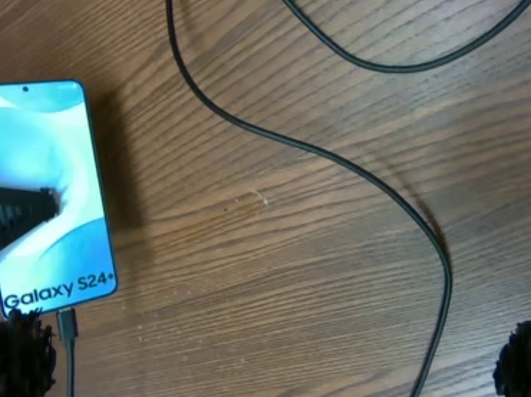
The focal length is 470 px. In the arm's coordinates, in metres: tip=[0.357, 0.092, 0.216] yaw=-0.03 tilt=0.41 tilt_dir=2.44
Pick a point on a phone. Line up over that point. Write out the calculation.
Phone: at (25, 118)
Going straight down, the gripper lands at: (399, 170)
Gap right in the image: about -0.238 m
Gap up in the image: about 0.032 m
Image right, in the arm's axes = (cos(yaw), sin(yaw)) = (cos(-0.03), sin(-0.03)) = (1.000, -0.030)
Image up, in the arm's axes = (-sin(yaw), cos(yaw)) = (0.030, 1.000)
Move = gap right * image right + gap up * image up = -0.238 * (1.000, -0.030) + 0.032 * (0.030, 1.000) = (-0.237, 0.039) m
New position = tip + move = (0.357, 0.092) + (-0.237, 0.039) = (0.120, 0.131) m
Distance to move = sqrt((-0.237)^2 + 0.039^2) = 0.240 m
Lined up before the move (within 0.02 m)? 0.240 >= 0.02, so no
